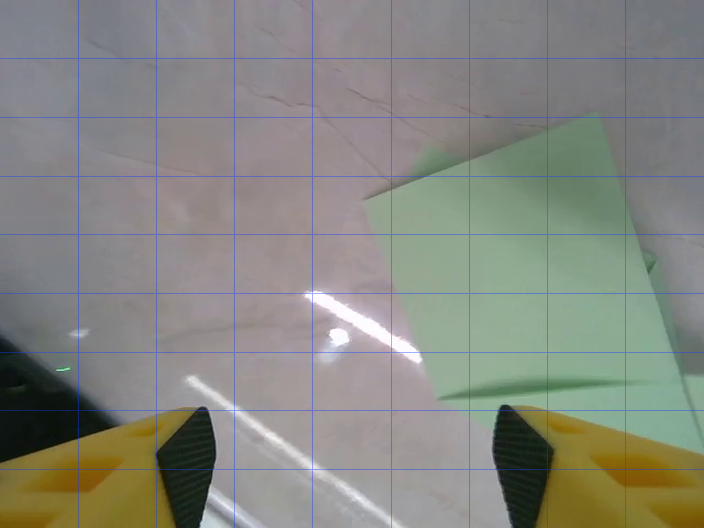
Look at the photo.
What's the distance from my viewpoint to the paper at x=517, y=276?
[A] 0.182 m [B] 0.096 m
[A]

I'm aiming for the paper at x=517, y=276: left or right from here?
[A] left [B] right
[B]

